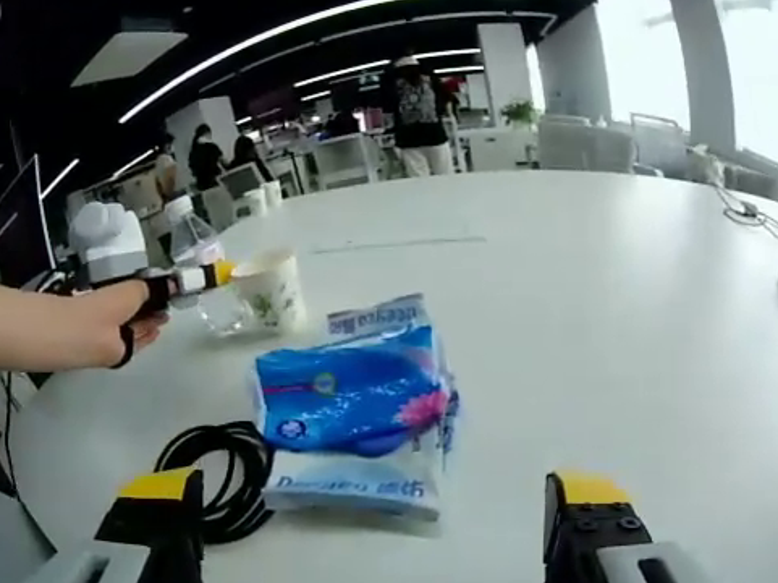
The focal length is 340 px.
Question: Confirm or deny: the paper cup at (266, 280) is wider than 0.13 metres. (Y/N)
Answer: N.

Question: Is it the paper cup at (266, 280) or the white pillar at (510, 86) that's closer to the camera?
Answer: paper cup

